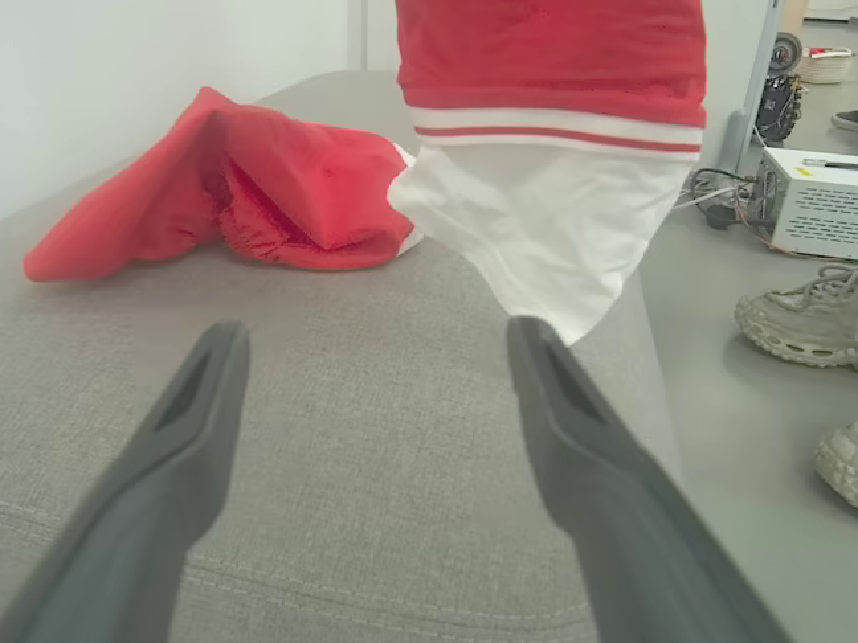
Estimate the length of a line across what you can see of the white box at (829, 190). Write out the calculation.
Real size ≈ 20.4 cm
Edges: (821, 256), (834, 153)
Apparent size = sqrt((834 - 821)^2 + (256 - 153)^2) = 104 px
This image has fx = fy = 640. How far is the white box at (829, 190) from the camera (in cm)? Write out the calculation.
Distance from the camera = focal length * real size / apparent size = 640 * 20.4 / 104 = 125.5 cm
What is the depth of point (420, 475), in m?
0.286
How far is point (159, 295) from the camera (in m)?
0.392
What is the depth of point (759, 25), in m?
1.281
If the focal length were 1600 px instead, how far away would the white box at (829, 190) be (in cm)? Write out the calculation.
Distance from the camera = focal length * real size / apparent size = 1600 * 20.4 / 104 = 313.8 cm
